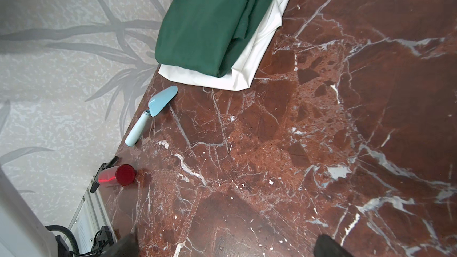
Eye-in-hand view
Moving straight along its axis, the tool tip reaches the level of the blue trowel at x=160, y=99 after 38 cm.
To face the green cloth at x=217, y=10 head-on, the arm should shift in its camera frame up.
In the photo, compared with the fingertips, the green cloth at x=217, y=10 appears higher.
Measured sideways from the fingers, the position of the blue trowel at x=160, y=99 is 15 cm to the left.
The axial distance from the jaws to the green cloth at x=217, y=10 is 32 cm.
